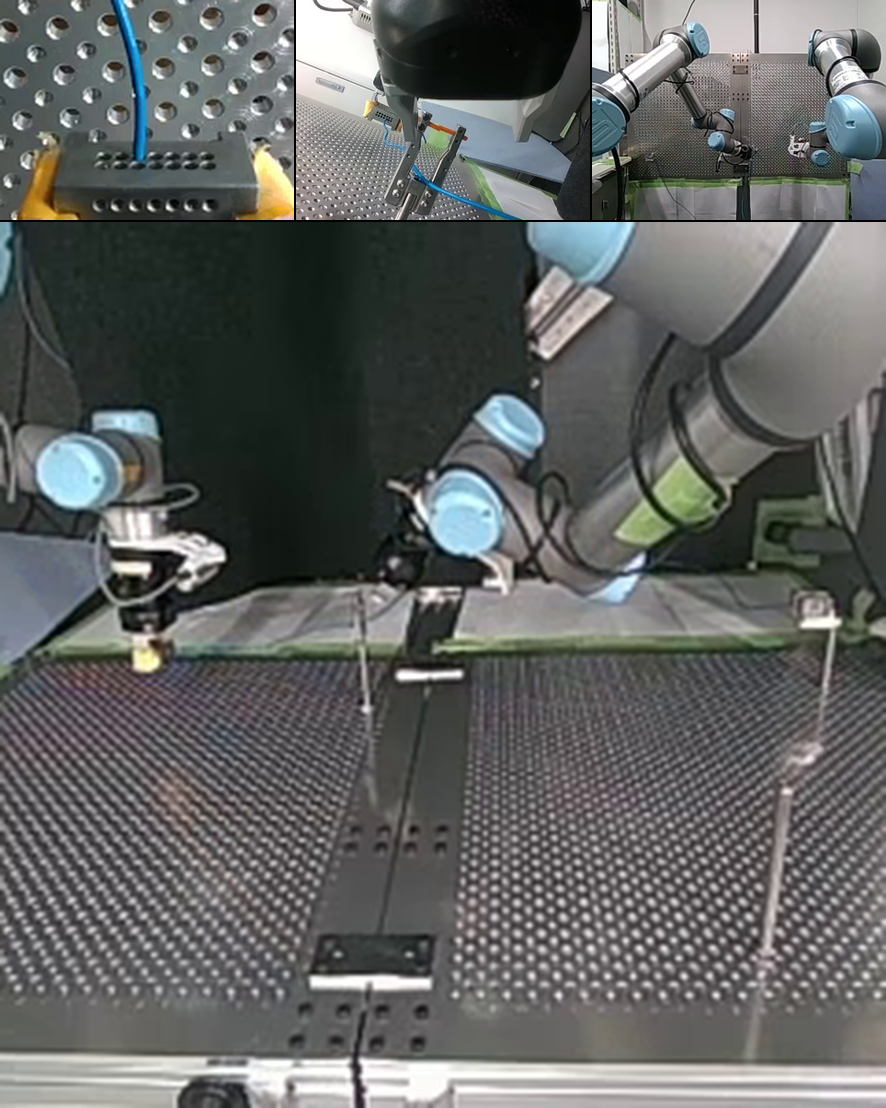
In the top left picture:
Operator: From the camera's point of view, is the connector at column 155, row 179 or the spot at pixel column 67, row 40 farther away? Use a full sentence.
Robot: When the spot at pixel column 67, row 40 and the connector at column 155, row 179 are compared by camera distance, the farther is the spot at pixel column 67, row 40.
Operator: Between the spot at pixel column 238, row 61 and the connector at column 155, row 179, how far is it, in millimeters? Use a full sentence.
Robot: The distance separating the connector at column 155, row 179 and the spot at pixel column 238, row 61 is roughly 123 mm.
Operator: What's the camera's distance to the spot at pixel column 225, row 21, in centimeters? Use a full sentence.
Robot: Along the camera's viewing axis, the spot at pixel column 225, row 21 is 21.9 cm out.
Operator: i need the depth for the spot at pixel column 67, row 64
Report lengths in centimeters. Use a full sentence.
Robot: Measured from the camera, the spot at pixel column 67, row 64 is 22.6 cm away.
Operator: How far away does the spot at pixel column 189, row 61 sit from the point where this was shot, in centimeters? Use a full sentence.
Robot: Measured from the camera, the spot at pixel column 189, row 61 is 22.7 cm away.
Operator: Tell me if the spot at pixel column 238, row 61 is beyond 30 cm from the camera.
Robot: No.
